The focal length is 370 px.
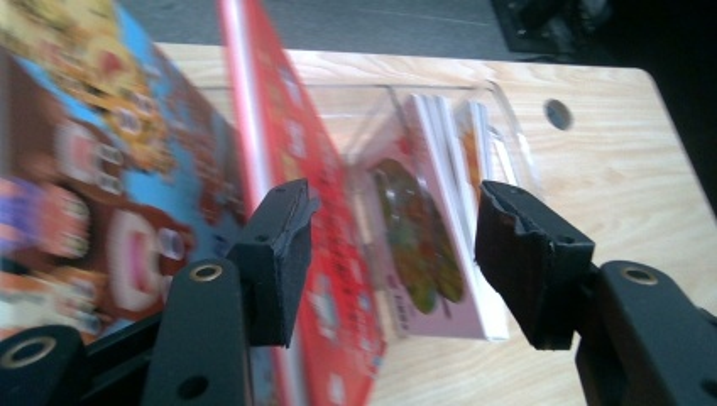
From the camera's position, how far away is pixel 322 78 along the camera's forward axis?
40.6 centimetres

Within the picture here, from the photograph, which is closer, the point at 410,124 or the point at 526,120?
the point at 410,124

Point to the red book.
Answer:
(327, 227)

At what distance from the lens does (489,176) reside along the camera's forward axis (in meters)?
0.270

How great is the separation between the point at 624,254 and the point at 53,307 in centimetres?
58.3

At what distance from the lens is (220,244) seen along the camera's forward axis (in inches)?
7.18

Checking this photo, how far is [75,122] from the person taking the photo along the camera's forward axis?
0.339 feet

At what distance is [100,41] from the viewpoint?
0.124 m

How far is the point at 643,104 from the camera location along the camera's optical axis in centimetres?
59.9

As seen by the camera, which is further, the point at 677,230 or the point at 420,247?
the point at 677,230

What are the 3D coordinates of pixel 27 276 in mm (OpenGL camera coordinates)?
(-73, -16, -80)

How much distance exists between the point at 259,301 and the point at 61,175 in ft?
0.215

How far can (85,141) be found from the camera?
105 mm

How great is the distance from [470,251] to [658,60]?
60.41 inches

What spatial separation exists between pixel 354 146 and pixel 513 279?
0.318 metres

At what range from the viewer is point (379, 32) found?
1.420 meters

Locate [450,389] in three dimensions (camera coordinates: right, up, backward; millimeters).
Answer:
(88, -179, -350)

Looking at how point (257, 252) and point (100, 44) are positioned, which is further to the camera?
point (100, 44)
